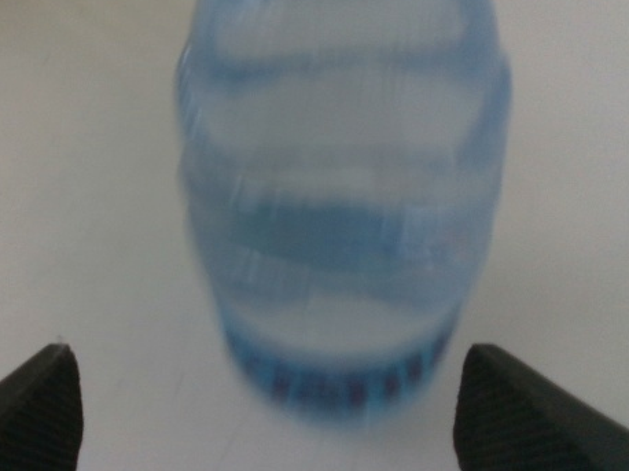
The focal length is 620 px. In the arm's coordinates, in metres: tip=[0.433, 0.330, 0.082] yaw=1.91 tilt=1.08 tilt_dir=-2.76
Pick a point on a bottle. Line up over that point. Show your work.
Bottle: at (346, 186)
Where the gripper would land: below the image
Offset right in the image ~ 0.032 m
Offset up in the image ~ 0.114 m
Image right, in the arm's axes = (cos(yaw), sin(yaw)) = (cos(1.91), sin(1.91)) = (-0.333, 0.943)
Image up, in the arm's axes = (-sin(yaw), cos(yaw)) = (-0.943, -0.333)
Move = offset right * image right + offset up * image up = 0.032 * (-0.333, 0.943) + 0.114 * (-0.943, -0.333) = (-0.118, -0.008) m
New position = tip + move = (0.433, 0.330) + (-0.118, -0.008) = (0.315, 0.322) m
Distance to move = sqrt((-0.118)**2 + (-0.008)**2) = 0.118 m
Lined up before the move (within 0.02 m)? 0.118 >= 0.02, so no
